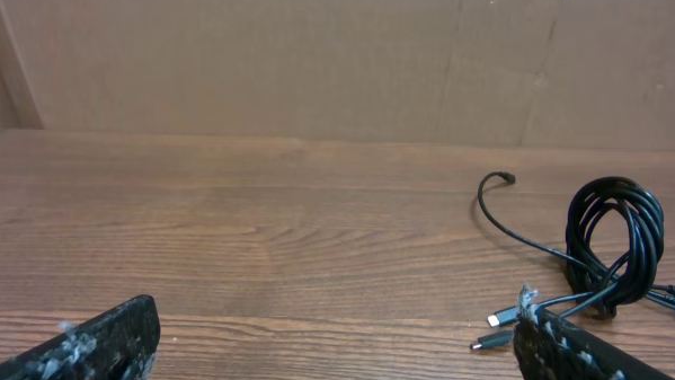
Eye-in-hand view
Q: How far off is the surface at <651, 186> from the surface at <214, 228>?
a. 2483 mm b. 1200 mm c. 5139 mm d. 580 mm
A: d
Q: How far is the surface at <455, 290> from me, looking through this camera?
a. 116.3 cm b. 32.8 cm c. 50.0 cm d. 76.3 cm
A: b
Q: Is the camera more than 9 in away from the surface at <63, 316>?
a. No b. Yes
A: b
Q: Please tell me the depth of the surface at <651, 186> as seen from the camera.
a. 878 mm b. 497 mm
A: b
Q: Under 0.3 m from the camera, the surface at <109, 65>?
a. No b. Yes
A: a
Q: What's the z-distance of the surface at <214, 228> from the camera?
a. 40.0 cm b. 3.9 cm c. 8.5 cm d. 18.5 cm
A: a
